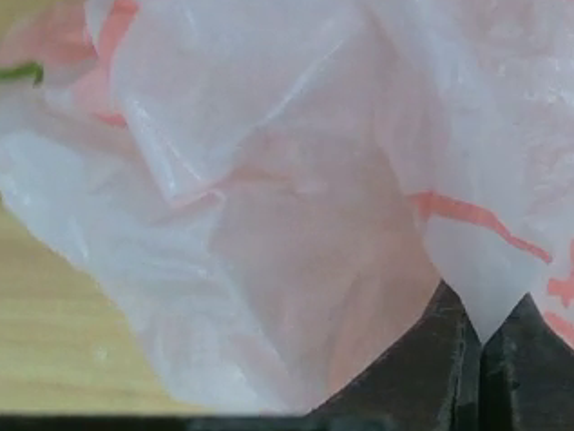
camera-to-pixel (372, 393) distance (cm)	8.6
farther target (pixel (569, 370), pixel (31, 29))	pixel (31, 29)
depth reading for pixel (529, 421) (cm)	7.4
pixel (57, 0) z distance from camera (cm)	24.0
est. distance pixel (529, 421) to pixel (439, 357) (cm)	2.1
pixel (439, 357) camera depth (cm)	9.4
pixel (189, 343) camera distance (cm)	22.7
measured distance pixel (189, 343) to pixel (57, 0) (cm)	10.3
